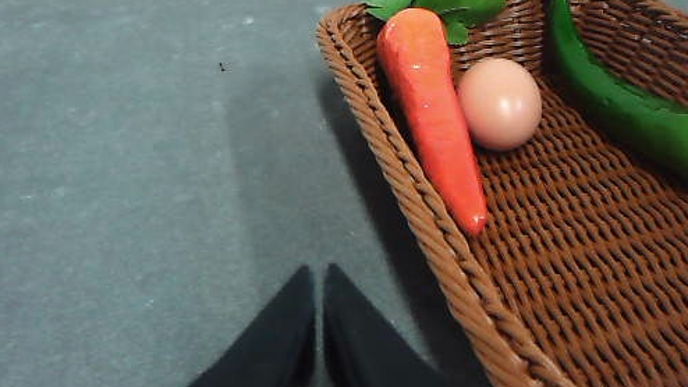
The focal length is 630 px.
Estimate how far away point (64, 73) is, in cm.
49.3
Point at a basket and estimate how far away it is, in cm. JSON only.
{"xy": [602, 295], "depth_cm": 25.9}
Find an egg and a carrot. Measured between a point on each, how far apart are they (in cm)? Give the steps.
Egg: at (499, 95), depth ≈ 32.5 cm
Carrot: at (412, 49), depth ≈ 34.0 cm
Offset across the image ≈ 4.9 cm
Depth offset = 34.0 - 32.5 = 1.5 cm
Distance = sqrt(offset across the image^2 + depth offset^2) = sqrt(4.9^2 + 1.5^2) = 5.1 cm
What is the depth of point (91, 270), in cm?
30.7
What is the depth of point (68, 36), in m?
0.552
